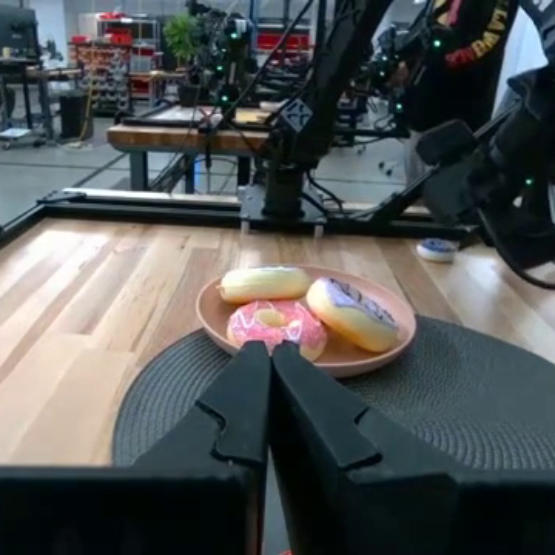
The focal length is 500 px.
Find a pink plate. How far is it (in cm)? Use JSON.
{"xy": [346, 361], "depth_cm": 39.7}
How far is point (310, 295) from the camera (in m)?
0.434
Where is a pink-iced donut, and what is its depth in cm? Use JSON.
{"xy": [272, 322], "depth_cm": 40.2}
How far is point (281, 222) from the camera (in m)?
0.729
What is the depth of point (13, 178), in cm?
363.7
